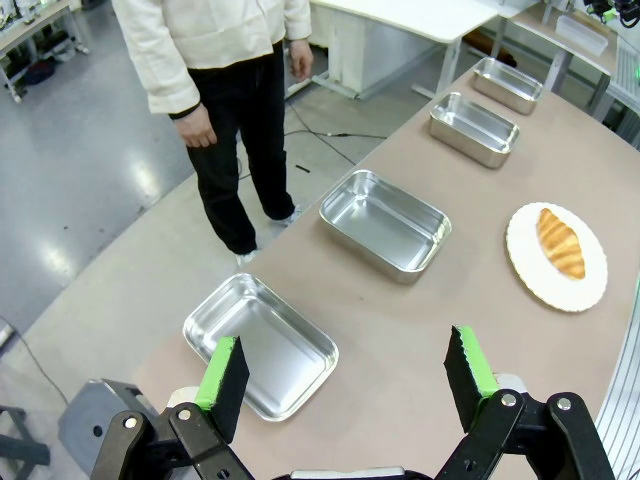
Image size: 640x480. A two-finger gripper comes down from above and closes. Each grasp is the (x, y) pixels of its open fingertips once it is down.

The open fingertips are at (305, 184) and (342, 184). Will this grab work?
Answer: No

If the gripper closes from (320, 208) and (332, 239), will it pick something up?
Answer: No

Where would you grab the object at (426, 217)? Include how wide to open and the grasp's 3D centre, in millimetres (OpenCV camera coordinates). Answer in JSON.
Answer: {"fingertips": [[419, 255], [432, 275]], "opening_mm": 37, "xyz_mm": [157, 30, 521]}

